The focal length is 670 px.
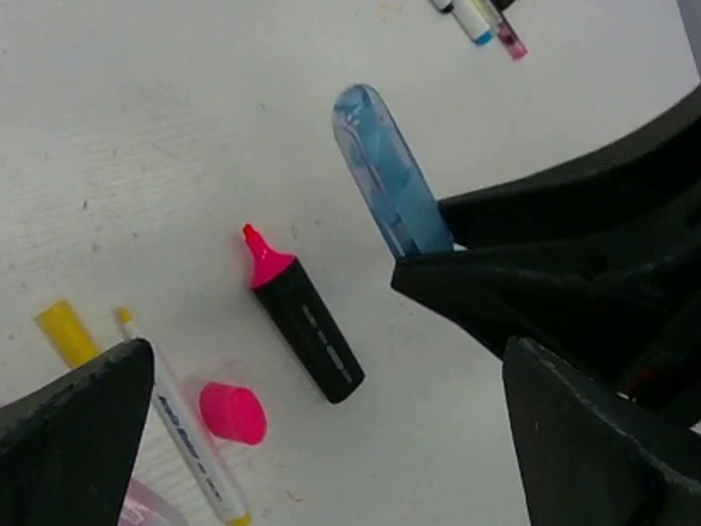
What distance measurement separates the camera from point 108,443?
12.0 cm

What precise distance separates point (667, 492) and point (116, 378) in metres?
0.094

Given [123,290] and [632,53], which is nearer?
[123,290]

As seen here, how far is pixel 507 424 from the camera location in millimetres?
407

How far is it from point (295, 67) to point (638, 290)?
0.772ft

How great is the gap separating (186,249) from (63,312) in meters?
0.060

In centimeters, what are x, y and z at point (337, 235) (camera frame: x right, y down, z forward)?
(-0.7, -1.5, 35.2)

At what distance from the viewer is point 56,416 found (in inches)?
3.92

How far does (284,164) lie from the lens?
1.112ft

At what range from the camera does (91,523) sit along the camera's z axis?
4.46 inches

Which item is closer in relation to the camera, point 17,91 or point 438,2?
point 17,91

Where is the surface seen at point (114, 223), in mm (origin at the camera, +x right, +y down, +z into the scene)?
(-102, -17, 289)

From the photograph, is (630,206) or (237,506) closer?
(630,206)

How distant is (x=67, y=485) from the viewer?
104 mm

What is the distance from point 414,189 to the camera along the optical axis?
0.750 feet

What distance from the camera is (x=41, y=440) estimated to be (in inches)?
3.73

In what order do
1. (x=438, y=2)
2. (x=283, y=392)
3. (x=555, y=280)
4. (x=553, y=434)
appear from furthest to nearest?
1. (x=438, y=2)
2. (x=283, y=392)
3. (x=555, y=280)
4. (x=553, y=434)

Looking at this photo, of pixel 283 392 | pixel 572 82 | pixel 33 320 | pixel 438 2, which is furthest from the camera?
pixel 572 82

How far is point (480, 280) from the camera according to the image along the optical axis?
8.23 inches

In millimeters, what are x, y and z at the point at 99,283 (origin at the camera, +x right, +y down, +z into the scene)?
(-106, 8, 283)

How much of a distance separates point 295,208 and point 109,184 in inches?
3.60

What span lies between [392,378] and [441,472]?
0.207 ft
